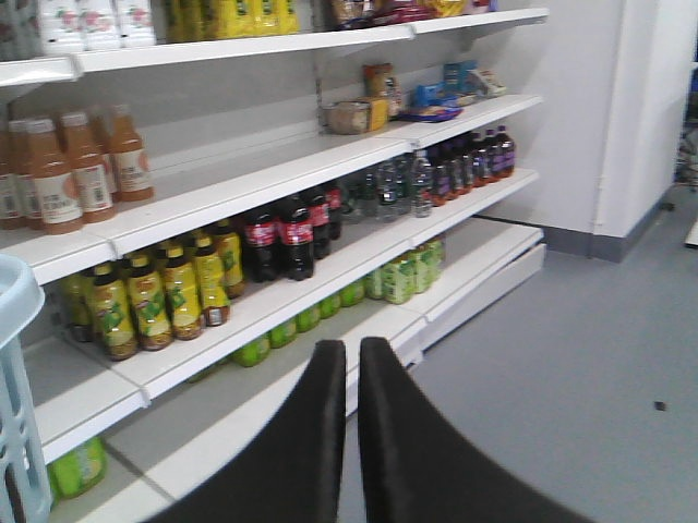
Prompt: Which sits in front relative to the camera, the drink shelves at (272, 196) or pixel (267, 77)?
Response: the drink shelves at (272, 196)

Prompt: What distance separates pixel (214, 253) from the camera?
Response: approx. 118 centimeters

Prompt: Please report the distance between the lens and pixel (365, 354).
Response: approx. 11 centimeters

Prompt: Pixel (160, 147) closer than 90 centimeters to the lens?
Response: nope

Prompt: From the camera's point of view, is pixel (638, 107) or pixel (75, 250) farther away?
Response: pixel (638, 107)

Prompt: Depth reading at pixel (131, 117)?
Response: approx. 122 centimeters

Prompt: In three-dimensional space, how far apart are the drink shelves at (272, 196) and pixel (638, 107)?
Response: approx. 166 centimeters

